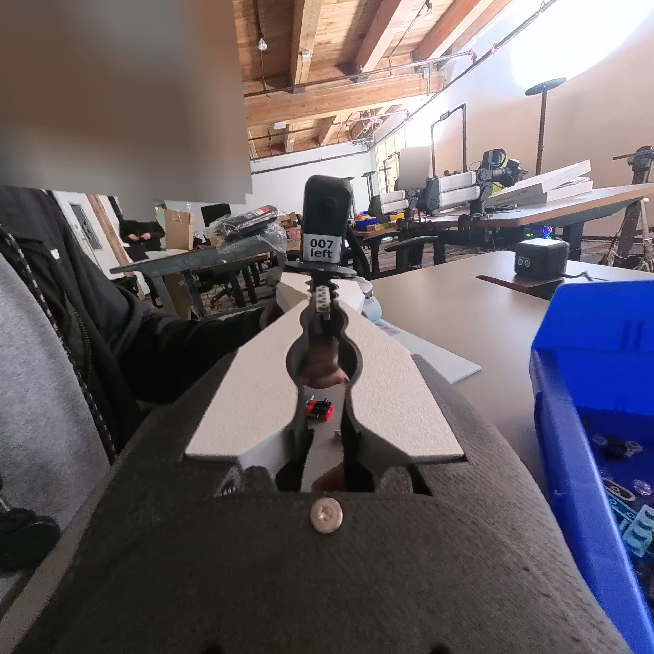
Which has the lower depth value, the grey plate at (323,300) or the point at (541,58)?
It's the grey plate at (323,300).
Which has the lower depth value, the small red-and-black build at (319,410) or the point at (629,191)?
It's the small red-and-black build at (319,410).
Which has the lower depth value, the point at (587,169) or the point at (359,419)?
It's the point at (359,419).
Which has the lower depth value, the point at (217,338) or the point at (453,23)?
It's the point at (217,338).
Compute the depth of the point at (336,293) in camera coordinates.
The depth is 19.1 cm.
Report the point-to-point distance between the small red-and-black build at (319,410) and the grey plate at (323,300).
About 15.4 cm.
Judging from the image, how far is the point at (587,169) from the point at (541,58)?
Around 377.1 cm.
